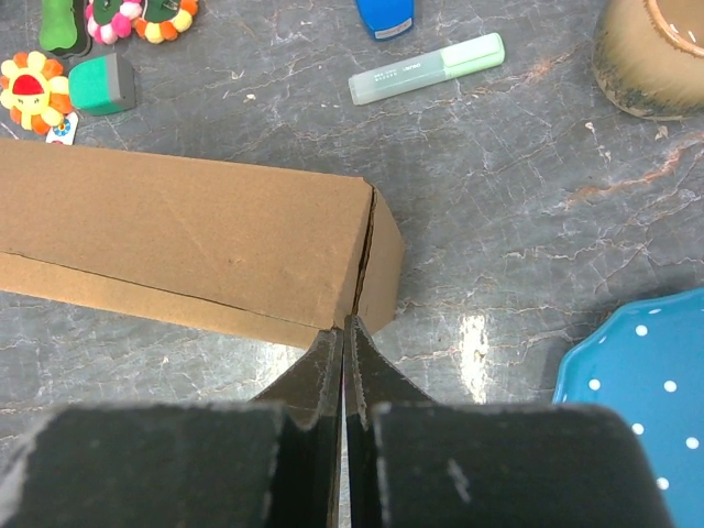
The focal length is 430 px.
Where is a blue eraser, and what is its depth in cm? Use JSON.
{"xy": [387, 19], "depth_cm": 32.5}
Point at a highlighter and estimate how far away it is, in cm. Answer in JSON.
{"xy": [473, 55], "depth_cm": 31.4}
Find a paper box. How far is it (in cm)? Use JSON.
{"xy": [267, 253], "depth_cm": 14.9}
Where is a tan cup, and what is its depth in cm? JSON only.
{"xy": [649, 41], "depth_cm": 23.3}
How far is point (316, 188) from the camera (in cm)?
16.3
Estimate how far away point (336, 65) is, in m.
0.350
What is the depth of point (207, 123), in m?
0.368
